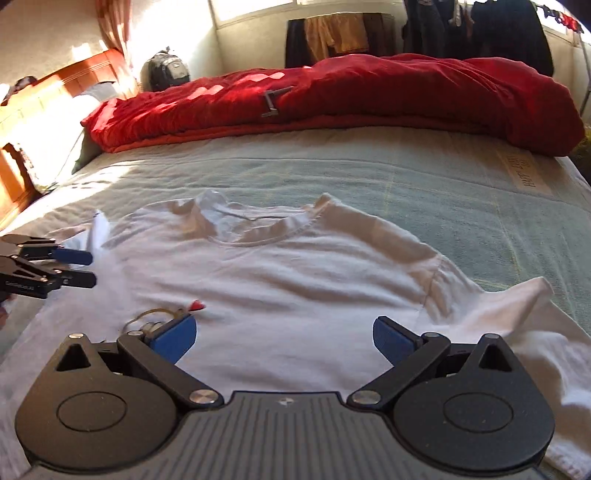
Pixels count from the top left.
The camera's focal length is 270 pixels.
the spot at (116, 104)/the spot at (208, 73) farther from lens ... The spot at (208, 73)
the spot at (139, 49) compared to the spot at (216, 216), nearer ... The spot at (216, 216)
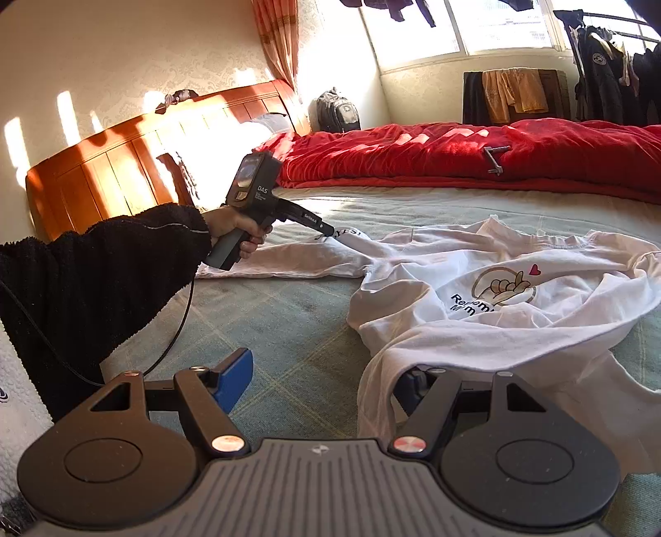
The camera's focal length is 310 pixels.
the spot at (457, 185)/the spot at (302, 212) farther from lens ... The spot at (457, 185)
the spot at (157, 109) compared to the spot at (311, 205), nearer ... The spot at (311, 205)
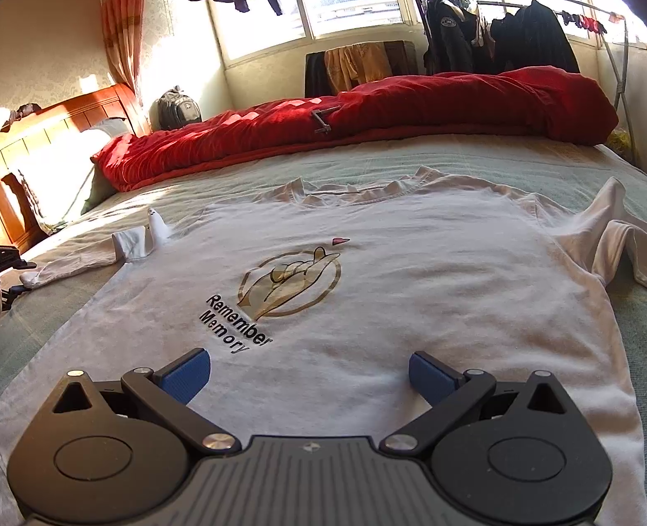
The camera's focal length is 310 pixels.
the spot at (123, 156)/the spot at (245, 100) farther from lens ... The spot at (245, 100)
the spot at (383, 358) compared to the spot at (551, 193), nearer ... The spot at (383, 358)
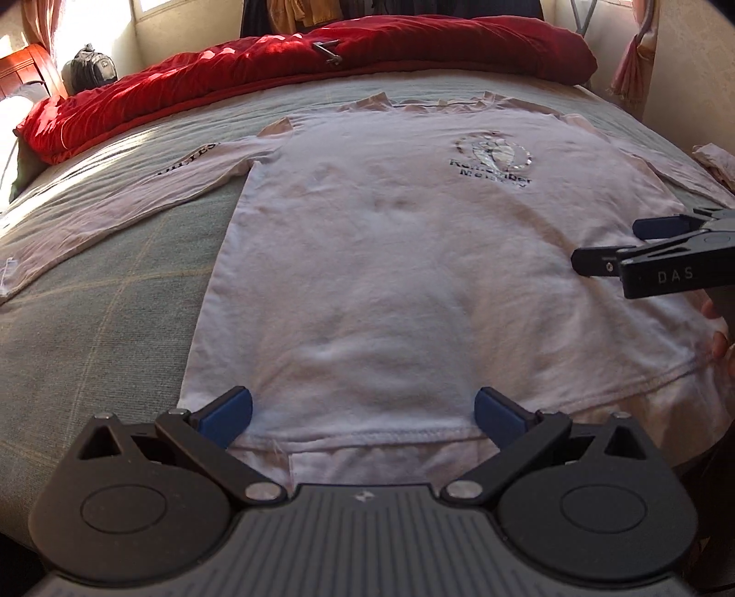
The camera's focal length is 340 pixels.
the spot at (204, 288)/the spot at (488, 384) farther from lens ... The spot at (204, 288)
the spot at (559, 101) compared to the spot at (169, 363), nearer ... The spot at (169, 363)
